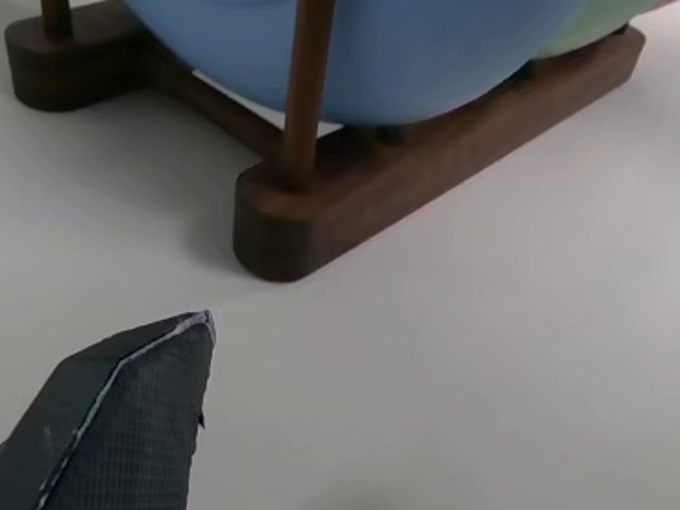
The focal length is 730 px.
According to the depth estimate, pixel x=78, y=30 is 22 cm from the camera.
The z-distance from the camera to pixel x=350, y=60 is 16 cm.
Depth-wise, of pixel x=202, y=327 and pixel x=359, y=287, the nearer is pixel x=202, y=327.
